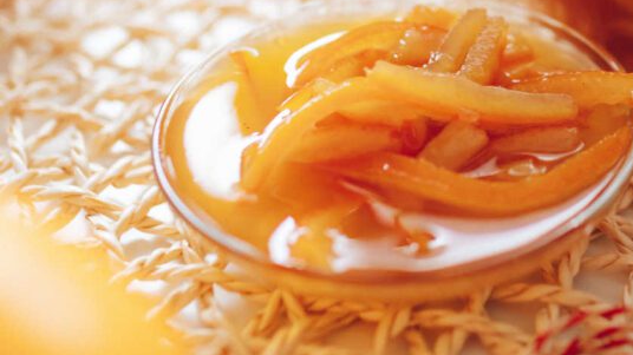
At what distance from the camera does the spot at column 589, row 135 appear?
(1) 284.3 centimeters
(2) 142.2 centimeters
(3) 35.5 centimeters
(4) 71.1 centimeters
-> (3) 35.5 centimeters
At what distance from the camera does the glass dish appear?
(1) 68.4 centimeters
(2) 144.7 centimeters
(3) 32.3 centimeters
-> (3) 32.3 centimeters
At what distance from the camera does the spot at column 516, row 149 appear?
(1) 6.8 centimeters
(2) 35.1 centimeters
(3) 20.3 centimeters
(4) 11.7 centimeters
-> (2) 35.1 centimeters
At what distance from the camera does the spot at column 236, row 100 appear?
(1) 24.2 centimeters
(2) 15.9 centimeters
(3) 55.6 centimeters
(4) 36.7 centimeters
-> (4) 36.7 centimeters
